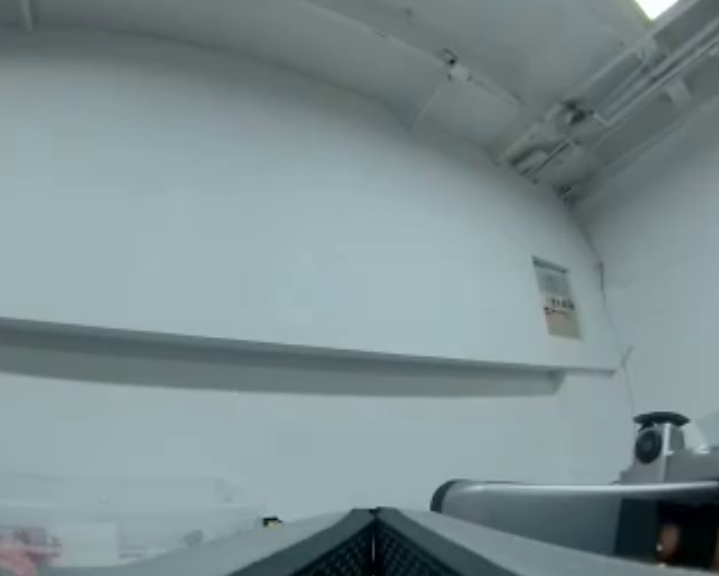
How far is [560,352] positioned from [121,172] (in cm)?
236.5

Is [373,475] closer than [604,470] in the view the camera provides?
Yes

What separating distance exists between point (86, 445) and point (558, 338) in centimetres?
233.7

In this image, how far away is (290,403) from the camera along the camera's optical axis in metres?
1.294

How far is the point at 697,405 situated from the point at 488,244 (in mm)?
1702

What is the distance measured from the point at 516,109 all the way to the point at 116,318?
2.388 metres

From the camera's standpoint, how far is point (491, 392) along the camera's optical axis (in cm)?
171.8

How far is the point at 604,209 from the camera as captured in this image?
244.4cm

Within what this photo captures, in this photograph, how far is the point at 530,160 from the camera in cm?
238.7

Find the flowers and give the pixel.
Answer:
[12,558]

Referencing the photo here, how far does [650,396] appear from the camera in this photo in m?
1.847

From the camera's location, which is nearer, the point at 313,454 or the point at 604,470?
the point at 313,454

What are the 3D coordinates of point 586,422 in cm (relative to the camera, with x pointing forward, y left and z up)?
(185.8, -143.9, -82.2)

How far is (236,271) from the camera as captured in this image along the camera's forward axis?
4.155 ft

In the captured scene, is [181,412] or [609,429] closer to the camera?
[181,412]

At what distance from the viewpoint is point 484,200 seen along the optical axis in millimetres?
2115

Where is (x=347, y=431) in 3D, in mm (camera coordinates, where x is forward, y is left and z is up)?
(1336, 51, -577)

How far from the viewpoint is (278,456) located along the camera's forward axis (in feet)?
3.891
